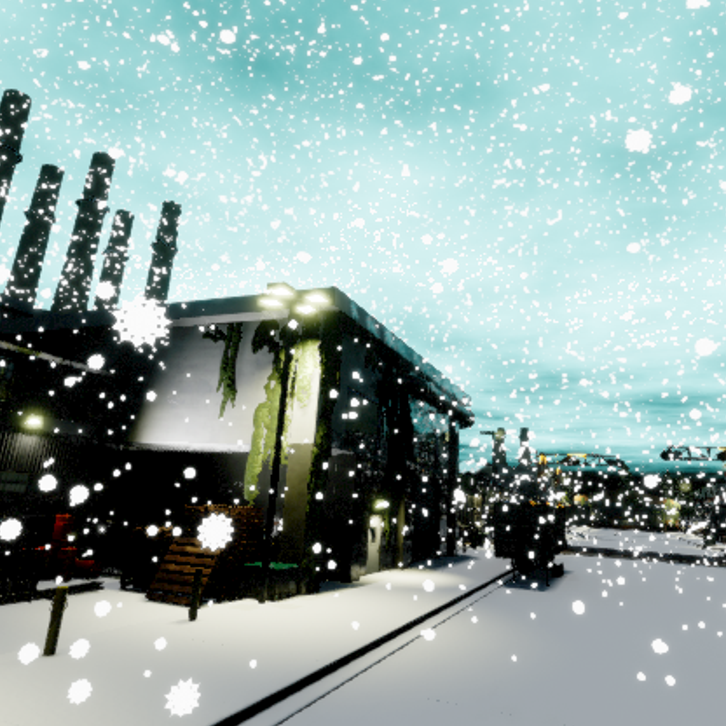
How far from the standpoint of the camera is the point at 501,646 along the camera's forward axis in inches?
580

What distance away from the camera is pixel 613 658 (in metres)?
14.1

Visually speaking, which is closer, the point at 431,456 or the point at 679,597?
the point at 679,597

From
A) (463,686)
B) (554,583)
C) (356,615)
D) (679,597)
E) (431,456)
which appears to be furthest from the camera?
(431,456)

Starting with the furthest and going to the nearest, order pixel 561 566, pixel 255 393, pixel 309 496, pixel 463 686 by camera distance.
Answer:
pixel 561 566
pixel 255 393
pixel 309 496
pixel 463 686

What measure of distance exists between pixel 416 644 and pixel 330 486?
10.4 m

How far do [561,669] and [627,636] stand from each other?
524cm

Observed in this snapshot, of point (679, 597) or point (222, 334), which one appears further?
point (679, 597)

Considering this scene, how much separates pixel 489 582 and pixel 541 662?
12.5 meters

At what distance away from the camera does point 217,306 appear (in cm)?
2276

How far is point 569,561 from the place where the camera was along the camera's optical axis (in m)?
41.4

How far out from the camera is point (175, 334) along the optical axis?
80.8ft

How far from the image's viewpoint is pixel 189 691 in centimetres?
297

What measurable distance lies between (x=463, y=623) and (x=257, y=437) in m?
9.63

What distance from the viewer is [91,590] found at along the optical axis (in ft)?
59.8

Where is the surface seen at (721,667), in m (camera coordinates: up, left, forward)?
(-7.34, -8.69, 13.81)

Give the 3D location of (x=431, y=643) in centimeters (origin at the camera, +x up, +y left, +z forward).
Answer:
(-712, -177, 1471)

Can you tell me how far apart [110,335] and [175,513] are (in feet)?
29.1

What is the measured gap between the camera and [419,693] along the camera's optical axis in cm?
1081

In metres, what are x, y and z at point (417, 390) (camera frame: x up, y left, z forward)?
(-1.33, -2.78, 28.10)

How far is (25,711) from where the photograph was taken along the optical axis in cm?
835

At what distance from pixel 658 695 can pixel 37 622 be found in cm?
1409

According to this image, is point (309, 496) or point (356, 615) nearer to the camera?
point (356, 615)
